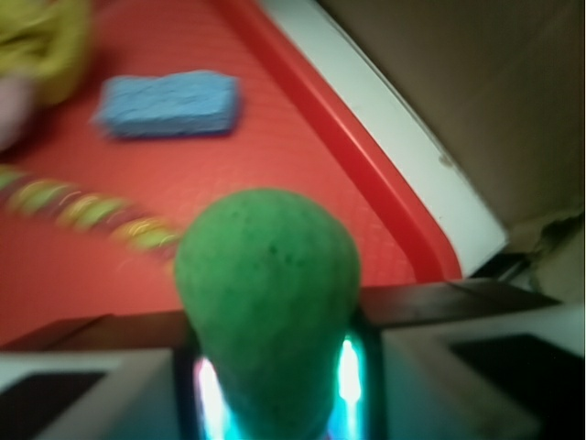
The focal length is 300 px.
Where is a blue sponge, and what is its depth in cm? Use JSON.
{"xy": [192, 103], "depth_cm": 14.9}
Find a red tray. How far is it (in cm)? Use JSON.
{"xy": [298, 141], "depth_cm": 16.7}
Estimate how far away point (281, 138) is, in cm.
16.7
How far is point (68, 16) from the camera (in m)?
0.138
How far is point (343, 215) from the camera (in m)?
0.160
